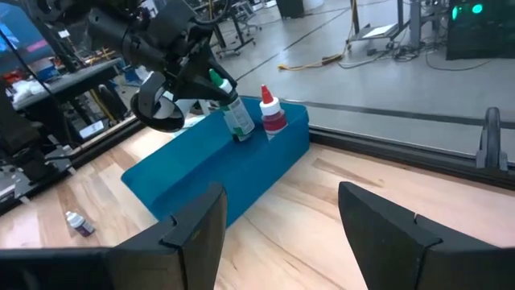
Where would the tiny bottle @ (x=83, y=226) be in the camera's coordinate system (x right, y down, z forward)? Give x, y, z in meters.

[-0.275, 0.126, 0.407]

